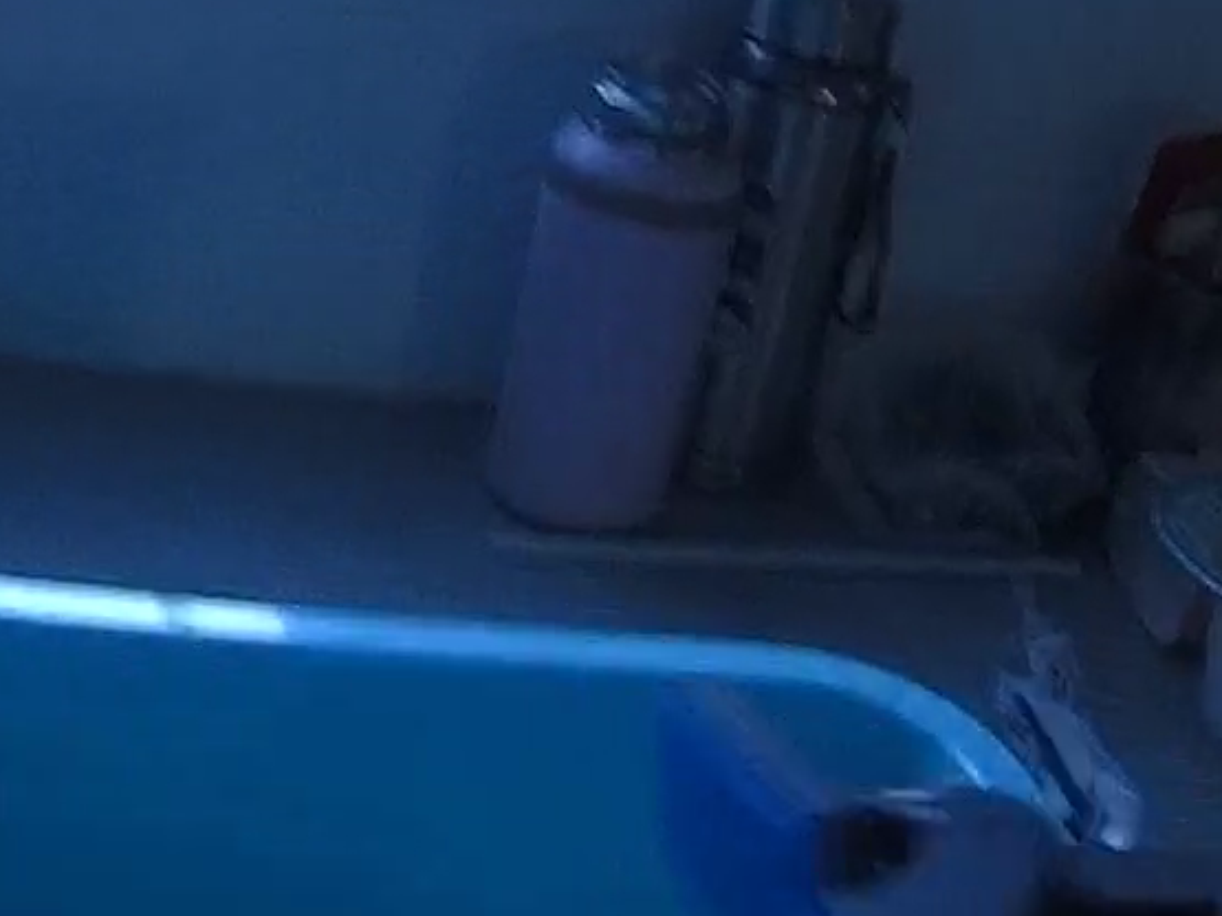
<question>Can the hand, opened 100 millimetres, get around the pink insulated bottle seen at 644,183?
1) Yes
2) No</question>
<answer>1</answer>
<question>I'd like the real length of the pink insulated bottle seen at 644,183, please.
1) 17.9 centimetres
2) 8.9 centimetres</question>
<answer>1</answer>
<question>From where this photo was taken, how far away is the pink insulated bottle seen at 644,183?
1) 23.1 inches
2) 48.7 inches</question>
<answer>1</answer>
